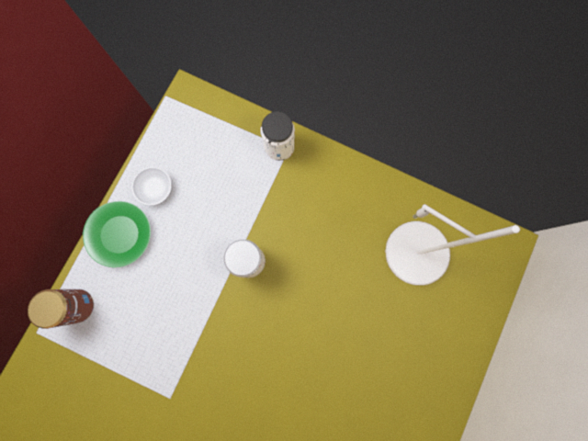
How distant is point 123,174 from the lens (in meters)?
0.880

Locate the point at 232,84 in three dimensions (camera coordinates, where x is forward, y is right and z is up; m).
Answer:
(1.650, -0.267, 0.596)

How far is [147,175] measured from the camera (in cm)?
87.0

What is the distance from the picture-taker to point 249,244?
74.4 cm

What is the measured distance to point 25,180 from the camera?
101.8 cm

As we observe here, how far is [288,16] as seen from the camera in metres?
1.705

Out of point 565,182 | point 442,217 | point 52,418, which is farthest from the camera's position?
point 565,182

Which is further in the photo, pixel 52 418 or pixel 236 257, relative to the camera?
pixel 52 418

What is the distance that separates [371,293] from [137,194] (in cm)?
57.2

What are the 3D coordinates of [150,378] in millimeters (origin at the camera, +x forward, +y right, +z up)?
(807, -307, -338)

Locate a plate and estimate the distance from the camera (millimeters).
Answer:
(117, 234), 853 millimeters

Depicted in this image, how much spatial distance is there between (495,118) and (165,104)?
54.64 inches

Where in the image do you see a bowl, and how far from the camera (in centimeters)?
(151,186), 87.2 centimeters

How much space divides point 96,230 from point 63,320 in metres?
0.209

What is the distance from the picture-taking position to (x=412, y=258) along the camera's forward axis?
83.7 centimetres

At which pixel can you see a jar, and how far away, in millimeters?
(277, 135), 767 millimeters

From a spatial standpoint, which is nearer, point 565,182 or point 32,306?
point 32,306

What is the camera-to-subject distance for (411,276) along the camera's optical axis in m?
0.831

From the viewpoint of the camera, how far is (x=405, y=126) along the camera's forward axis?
162.1 centimetres

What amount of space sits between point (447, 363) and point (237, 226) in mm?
549

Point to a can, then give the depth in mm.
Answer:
(60, 308), 723 mm
